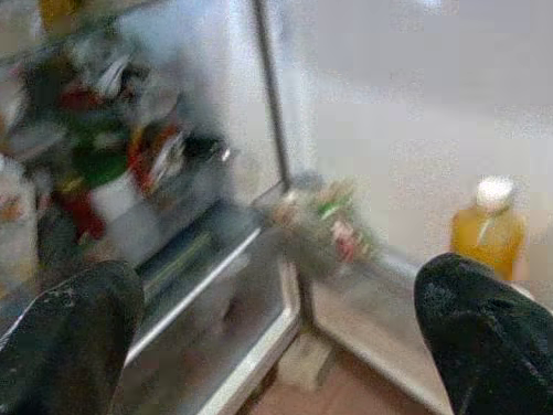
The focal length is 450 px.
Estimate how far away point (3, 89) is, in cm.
64.9
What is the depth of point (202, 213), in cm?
86.2
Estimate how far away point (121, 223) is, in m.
0.724
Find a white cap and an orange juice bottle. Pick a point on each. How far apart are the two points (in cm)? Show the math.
White cap: at (493, 195), depth ≈ 40.4 cm
Orange juice bottle: at (488, 230), depth ≈ 42.0 cm
Gap in the image plane ≈ 3.0 cm
Depth gap = 42.0 - 40.4 = 1.6 cm
Straight-line distance = √(gap in the image plane² + depth gap²) = √(3.0² + 1.6²) = 3.4 cm
